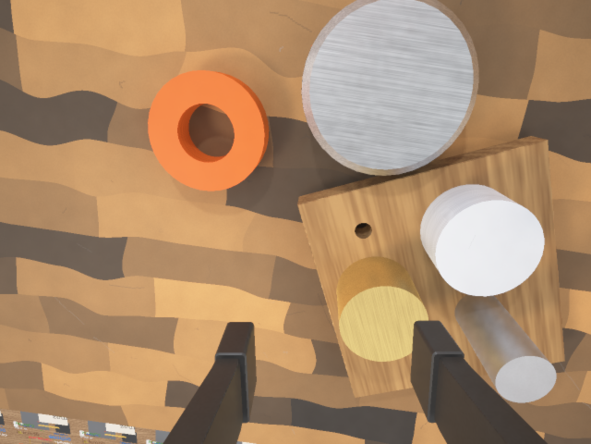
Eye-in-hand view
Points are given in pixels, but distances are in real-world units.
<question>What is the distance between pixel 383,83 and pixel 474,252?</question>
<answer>About 95 millimetres</answer>
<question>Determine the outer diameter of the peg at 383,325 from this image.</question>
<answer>About 47 millimetres</answer>
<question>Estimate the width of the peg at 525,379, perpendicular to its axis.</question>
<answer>About 28 millimetres</answer>
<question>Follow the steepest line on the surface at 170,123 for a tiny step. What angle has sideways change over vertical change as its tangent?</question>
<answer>About 90 degrees</answer>
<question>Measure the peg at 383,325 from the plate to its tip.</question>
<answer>About 36 millimetres</answer>
